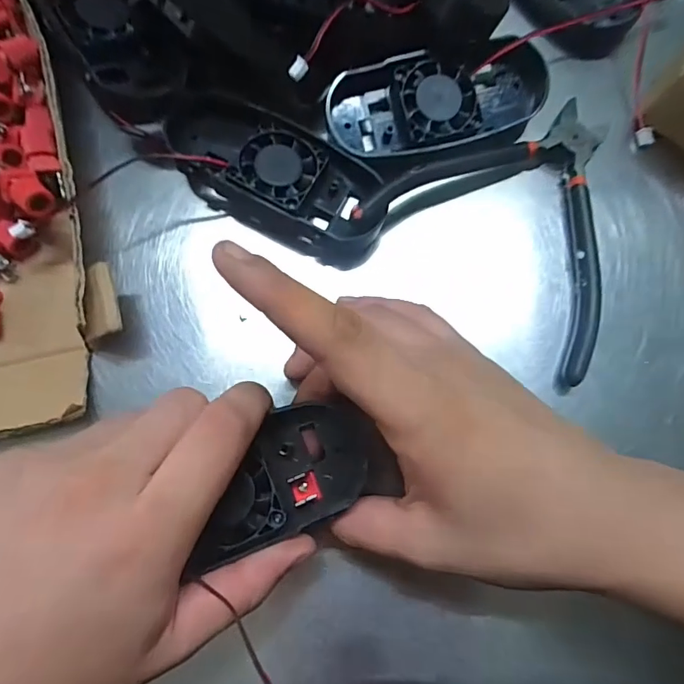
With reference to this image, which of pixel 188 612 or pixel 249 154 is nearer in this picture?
pixel 188 612

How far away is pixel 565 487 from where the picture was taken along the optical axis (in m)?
0.158

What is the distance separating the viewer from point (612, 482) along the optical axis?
0.537 feet

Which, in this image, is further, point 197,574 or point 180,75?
point 180,75

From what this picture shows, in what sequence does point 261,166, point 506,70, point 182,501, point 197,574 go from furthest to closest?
1. point 506,70
2. point 261,166
3. point 197,574
4. point 182,501

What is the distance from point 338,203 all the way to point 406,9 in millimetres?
104

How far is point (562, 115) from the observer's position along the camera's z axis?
0.819ft

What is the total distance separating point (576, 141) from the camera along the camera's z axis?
242 mm

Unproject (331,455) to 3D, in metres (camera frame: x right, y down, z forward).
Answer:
(-0.004, 0.047, 0.195)

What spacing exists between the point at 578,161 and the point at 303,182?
14.2cm

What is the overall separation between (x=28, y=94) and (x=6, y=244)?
79 mm

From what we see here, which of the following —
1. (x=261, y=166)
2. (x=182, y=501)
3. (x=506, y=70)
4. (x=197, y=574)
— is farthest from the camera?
(x=506, y=70)

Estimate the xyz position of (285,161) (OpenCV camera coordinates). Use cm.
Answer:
(-2.8, -9.0, 23.2)

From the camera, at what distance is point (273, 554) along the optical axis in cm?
17.7

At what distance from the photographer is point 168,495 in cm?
15.4

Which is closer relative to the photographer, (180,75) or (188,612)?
(188,612)

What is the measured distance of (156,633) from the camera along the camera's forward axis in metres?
0.159

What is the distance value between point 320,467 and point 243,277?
9.0 centimetres

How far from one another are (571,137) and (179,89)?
0.204m

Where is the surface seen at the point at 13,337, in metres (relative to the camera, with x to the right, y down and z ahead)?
(-0.166, -0.002, 0.236)

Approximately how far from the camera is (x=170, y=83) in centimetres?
23.7

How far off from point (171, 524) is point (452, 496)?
93 mm

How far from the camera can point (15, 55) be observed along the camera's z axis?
0.229 metres
